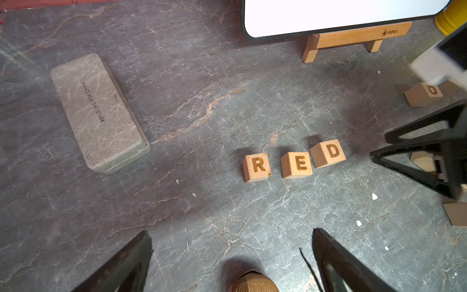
The range from the camera to the light-wood letter block seen at (256, 168) is 21.2 centimeters.
Of the wooden stand seen at (372, 34) and the grey case seen at (109, 135), the one with the larger depth is the wooden stand.
